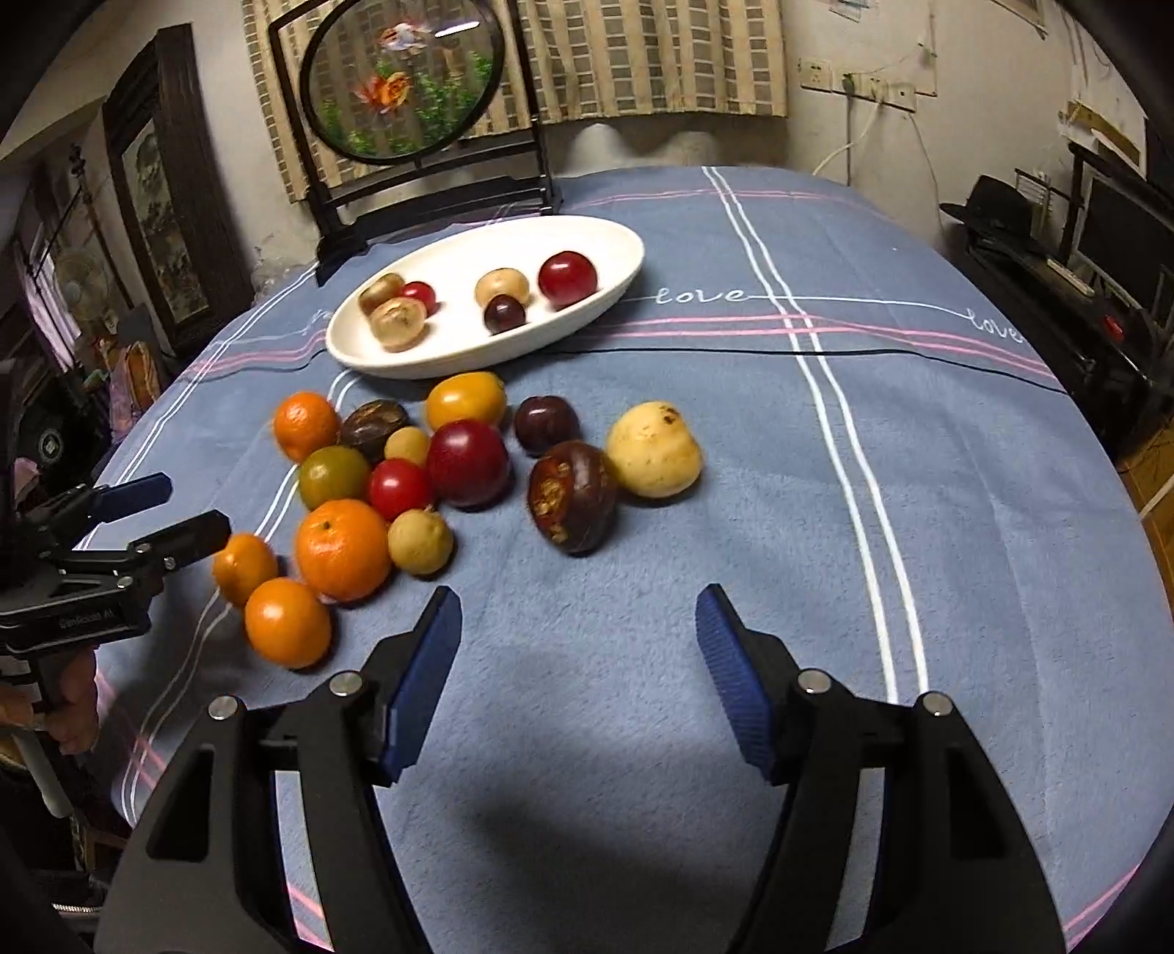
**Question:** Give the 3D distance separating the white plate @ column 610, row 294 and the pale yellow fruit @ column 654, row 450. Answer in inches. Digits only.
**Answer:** 5.3

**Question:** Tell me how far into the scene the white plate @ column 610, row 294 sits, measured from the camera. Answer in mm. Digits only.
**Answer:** 257

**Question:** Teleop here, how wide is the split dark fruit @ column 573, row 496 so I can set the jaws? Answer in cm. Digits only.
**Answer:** 3.6

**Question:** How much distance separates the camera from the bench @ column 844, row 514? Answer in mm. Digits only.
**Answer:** 164

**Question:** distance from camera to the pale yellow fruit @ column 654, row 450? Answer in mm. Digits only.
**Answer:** 168

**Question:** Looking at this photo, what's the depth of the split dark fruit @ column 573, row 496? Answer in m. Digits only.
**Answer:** 0.161

